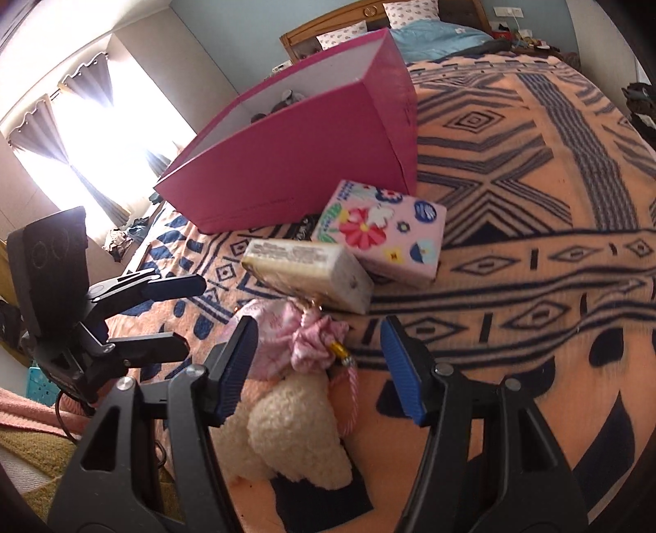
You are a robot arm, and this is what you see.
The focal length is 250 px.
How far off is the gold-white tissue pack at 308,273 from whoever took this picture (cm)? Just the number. 12.9
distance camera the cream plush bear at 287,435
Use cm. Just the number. 9.7
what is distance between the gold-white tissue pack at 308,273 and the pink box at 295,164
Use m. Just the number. 0.087
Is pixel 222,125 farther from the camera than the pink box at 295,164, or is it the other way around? pixel 222,125
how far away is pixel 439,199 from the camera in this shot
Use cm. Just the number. 17.1
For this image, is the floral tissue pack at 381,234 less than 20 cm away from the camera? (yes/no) yes
